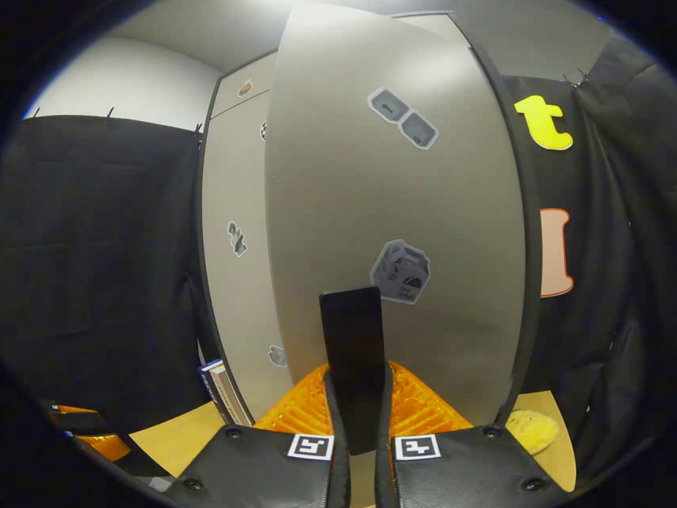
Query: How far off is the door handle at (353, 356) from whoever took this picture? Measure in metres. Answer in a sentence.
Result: Along the camera's viewing axis, the door handle at (353, 356) is 0.113 m out.
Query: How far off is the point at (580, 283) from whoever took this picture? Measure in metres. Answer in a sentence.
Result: Along the camera's viewing axis, the point at (580, 283) is 0.545 m out.
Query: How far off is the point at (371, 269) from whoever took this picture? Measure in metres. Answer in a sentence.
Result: Along the camera's viewing axis, the point at (371, 269) is 0.149 m out.
